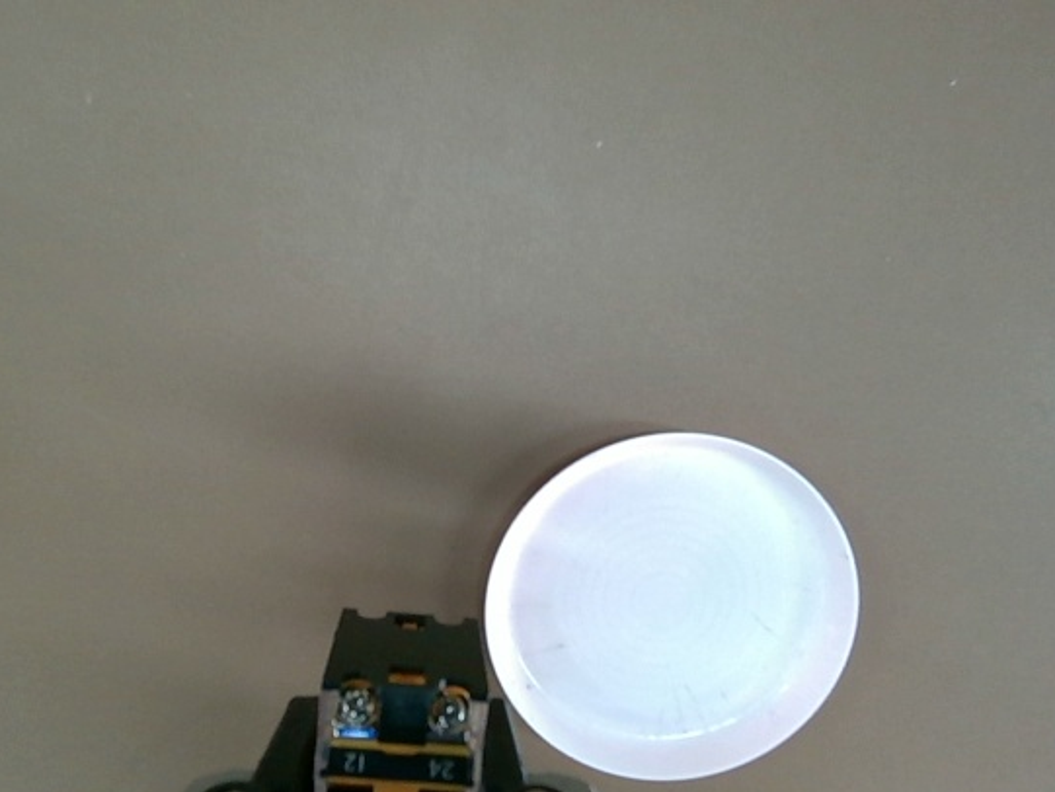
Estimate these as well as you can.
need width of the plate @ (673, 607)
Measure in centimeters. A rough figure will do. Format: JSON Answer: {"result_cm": 18}
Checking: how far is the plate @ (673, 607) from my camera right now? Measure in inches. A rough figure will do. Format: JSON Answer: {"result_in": 15}
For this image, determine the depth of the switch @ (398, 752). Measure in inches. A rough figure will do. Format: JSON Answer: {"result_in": 5}
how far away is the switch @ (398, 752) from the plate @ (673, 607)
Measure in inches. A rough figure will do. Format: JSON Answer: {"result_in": 11}
